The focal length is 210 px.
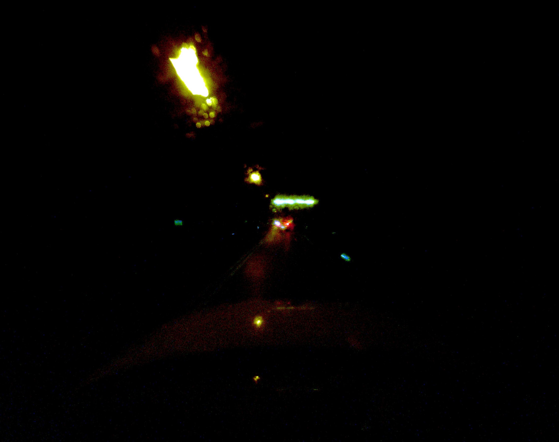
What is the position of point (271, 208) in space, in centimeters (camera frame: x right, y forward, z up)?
(-211, 3808, 196)

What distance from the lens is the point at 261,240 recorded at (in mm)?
16812

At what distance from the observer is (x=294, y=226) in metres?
38.1

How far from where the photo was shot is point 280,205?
125ft

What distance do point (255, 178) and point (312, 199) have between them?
22.8m

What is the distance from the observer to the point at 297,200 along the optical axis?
38.1 m

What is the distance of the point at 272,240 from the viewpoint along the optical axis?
38.0 metres

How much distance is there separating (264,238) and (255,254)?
28.7 feet

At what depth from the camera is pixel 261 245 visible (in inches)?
523

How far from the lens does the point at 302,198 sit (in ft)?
125

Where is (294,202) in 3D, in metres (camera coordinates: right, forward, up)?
(1.94, 38.09, 3.15)

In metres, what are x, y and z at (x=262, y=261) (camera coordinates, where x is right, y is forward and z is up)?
(-0.81, 8.02, -1.58)

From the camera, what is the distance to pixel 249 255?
9.36 m

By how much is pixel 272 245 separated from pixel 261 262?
30.1m

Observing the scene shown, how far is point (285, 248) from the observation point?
37.9 meters
